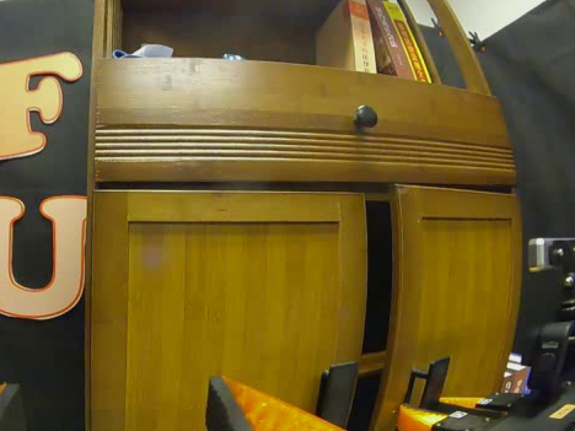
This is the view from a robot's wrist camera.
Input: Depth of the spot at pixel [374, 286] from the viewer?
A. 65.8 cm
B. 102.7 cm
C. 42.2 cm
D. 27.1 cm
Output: C
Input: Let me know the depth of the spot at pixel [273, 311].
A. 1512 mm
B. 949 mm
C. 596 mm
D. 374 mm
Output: D
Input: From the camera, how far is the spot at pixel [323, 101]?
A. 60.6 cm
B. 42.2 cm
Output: B
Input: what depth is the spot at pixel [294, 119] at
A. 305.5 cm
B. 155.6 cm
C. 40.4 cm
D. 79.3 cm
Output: C
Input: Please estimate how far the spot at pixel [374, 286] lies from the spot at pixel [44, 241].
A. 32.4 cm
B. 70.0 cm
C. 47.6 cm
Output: B
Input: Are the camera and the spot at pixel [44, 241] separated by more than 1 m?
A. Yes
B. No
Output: B
